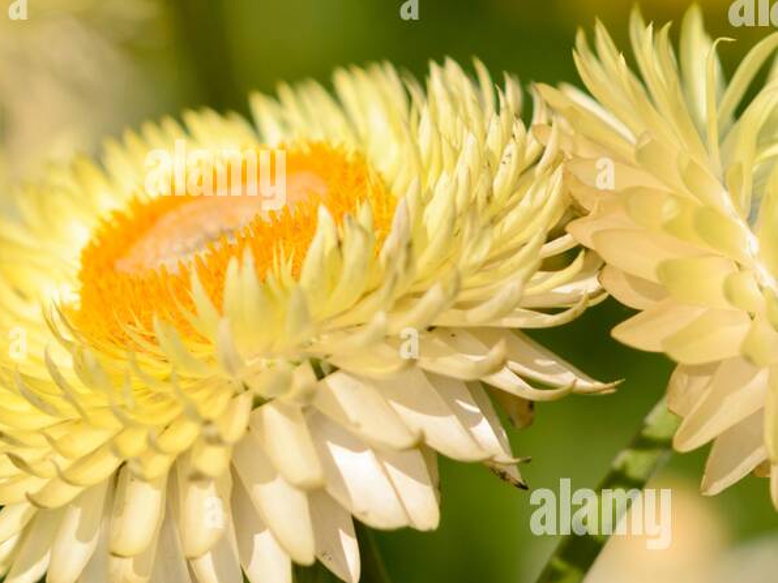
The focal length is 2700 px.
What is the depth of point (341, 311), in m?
0.164
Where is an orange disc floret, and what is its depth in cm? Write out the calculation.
Pixel: (217, 232)
Opposite edges: (72, 313), (366, 164)
Span in pixels = sqrt((366 - 72)**2 + (313 - 164)**2) = 330 px
True span ~ 2.2 cm
Depth = focal length * true span / span in pixels = 2700 * 2.2 / 330 = 18.0 cm
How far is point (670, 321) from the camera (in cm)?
16.2
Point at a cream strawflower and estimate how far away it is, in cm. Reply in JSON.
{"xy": [252, 342], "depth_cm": 16.4}
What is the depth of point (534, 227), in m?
0.163
